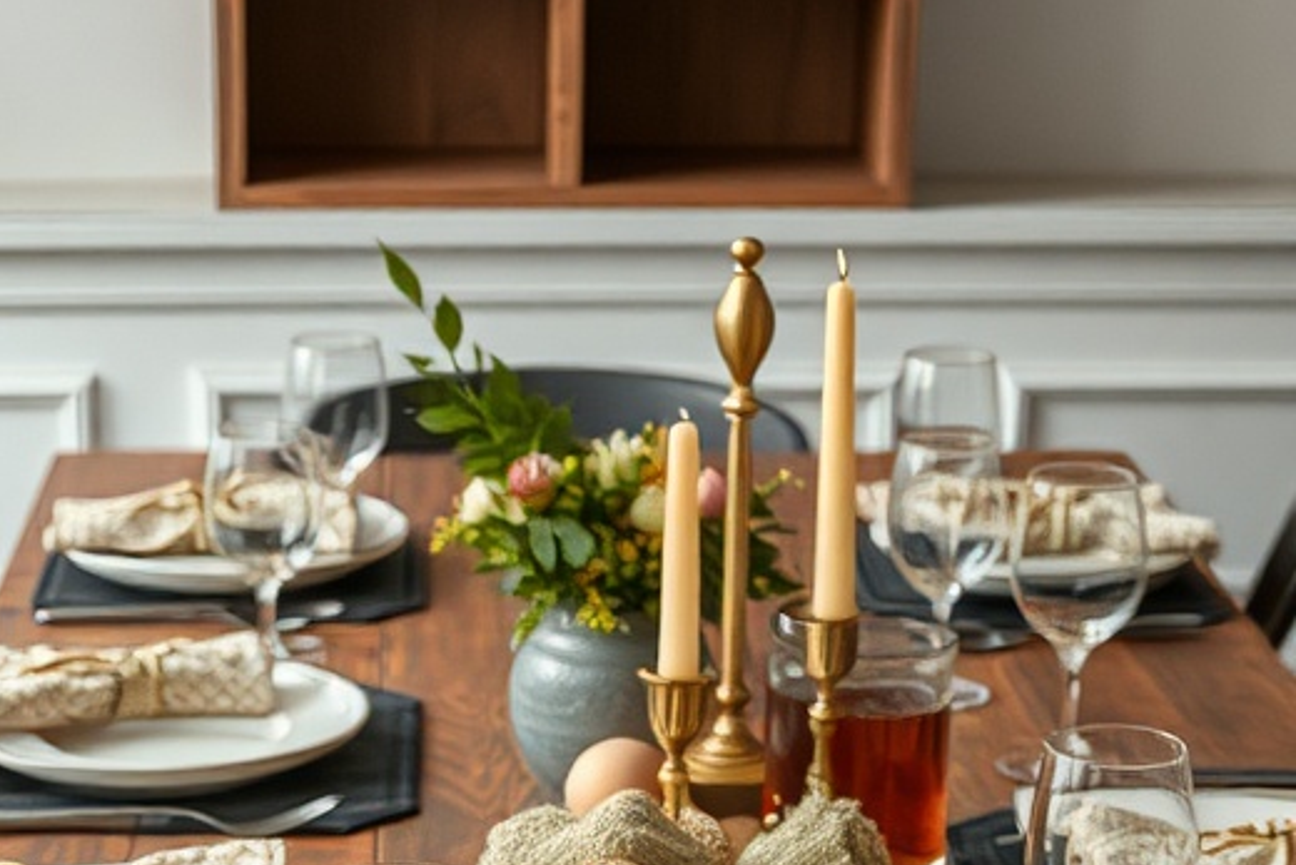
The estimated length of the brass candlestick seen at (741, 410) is 0.31 m.
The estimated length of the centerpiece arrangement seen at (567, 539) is 0.33 m.
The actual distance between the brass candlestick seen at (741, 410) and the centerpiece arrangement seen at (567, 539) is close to 0.14 m.
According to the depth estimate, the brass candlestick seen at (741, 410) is 2.33 m from the camera.
